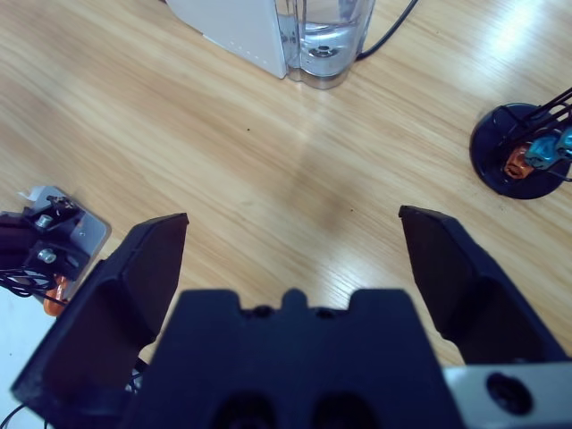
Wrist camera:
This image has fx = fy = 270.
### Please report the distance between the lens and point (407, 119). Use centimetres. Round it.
31 centimetres

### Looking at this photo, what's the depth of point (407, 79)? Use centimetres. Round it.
32 centimetres

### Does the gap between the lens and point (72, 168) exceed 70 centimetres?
no

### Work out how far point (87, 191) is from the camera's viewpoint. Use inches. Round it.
13 inches

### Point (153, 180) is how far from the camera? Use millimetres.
334 millimetres

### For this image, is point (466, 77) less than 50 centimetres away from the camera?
yes

